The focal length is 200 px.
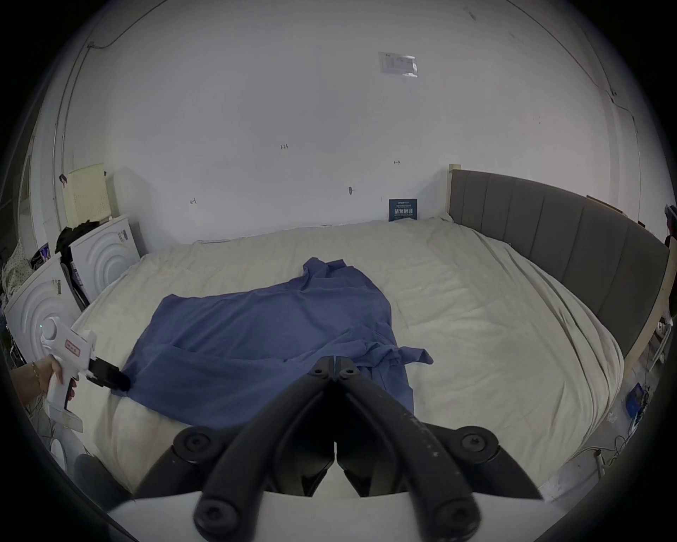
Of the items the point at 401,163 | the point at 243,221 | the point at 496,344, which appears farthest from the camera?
the point at 243,221

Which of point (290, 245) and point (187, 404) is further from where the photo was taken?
point (290, 245)

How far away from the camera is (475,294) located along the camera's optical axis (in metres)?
0.424

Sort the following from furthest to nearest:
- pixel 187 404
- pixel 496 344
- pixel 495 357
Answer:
pixel 496 344 > pixel 495 357 > pixel 187 404

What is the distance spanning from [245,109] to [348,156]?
2.108ft

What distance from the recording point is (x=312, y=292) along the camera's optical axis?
1.543 ft

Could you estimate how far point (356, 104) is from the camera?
2.693 ft

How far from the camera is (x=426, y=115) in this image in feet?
2.768

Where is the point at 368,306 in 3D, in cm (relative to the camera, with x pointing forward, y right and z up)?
(42.4, 6.4, -7.5)

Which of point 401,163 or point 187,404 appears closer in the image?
point 187,404

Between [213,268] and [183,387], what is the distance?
0.509 metres

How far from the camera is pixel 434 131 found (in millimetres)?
889

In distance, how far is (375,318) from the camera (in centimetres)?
38.3

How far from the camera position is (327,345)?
1.095 feet

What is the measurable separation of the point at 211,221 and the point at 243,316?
948 millimetres

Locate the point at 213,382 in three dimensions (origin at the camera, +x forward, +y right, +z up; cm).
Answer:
(26.9, -21.7, -19.3)

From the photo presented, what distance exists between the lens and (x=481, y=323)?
34.7 centimetres

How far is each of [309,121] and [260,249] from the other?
71.7 centimetres

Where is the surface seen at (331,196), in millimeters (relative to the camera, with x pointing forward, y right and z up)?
(1055, -39, 417)

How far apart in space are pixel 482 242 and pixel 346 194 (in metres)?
0.732

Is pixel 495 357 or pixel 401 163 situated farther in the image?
pixel 401 163

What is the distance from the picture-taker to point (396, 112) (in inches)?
33.22

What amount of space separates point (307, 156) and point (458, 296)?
961mm
